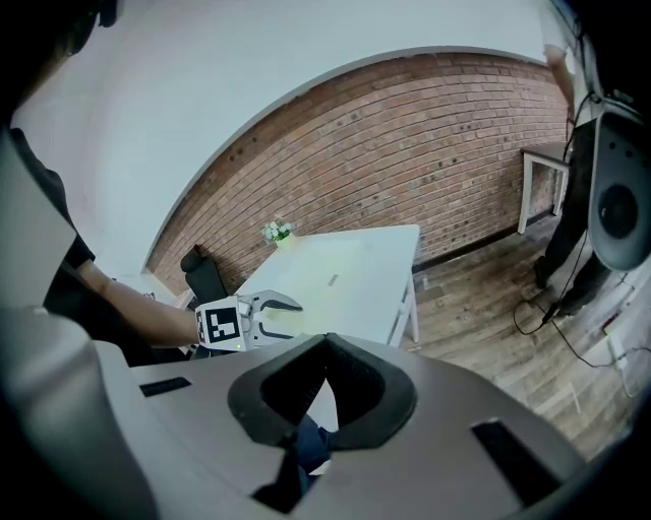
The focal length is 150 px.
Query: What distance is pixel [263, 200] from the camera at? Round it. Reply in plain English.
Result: Approximately 94 centimeters.
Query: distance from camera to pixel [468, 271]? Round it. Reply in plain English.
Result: Depth: 96 centimeters.
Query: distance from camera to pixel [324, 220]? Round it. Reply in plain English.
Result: About 101 centimeters.
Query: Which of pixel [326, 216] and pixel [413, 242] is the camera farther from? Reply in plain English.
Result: Farther: pixel [326, 216]
